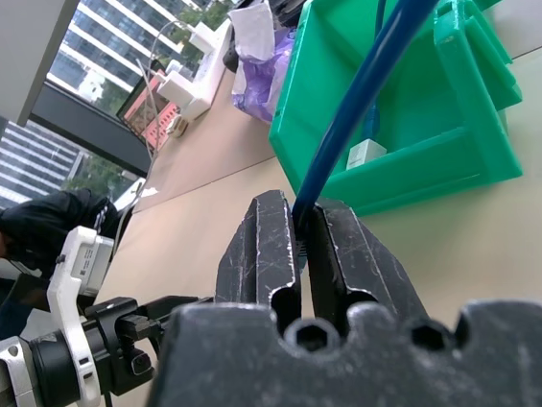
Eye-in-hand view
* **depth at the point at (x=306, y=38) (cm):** 27
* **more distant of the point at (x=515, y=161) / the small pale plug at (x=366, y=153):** small pale plug at (x=366, y=153)
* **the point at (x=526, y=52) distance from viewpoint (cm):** 21
